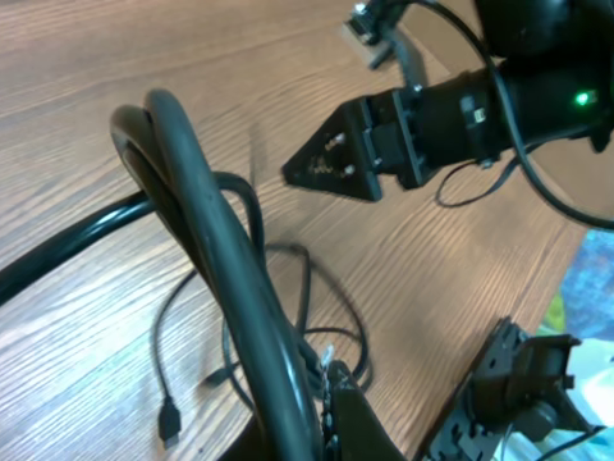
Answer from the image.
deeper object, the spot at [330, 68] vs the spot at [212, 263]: The spot at [330, 68].
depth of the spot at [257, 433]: 6.1 cm.
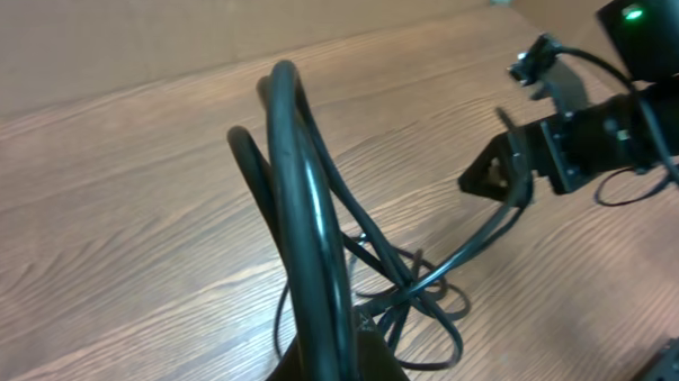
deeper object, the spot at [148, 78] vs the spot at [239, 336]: The spot at [148, 78].
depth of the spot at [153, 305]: 43.3 cm.
